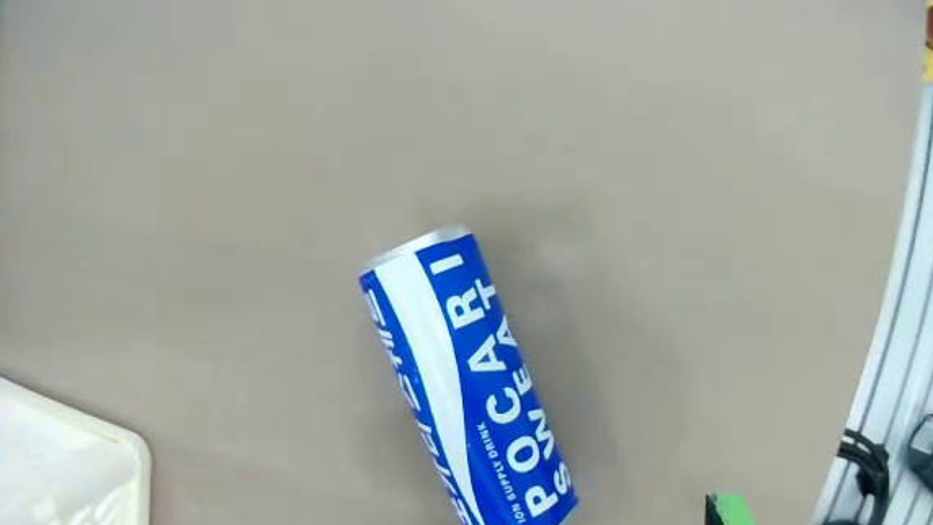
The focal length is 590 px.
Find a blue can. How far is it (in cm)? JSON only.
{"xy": [433, 301], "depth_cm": 22.3}
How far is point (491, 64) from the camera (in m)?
0.261
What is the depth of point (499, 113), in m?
0.264
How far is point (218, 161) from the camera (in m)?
0.261
